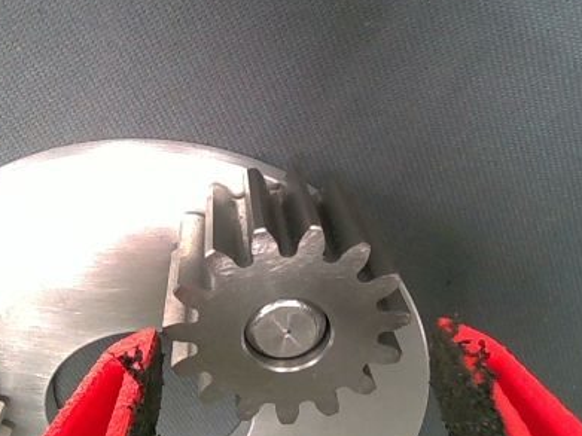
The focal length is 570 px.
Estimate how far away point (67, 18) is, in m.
0.108
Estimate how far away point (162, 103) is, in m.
0.116
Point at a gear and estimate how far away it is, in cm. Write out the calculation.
Location: (288, 323)
Opposite edges: (170, 282), (409, 314)
Size in the image = √((409 - 170)² + (314 - 282)²) = 241 px
Physical size ≈ 4.0 cm
Distance = focal length × physical size / size in the image = 570 × 4.0 / 241 = 9.5 cm
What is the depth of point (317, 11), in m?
0.110
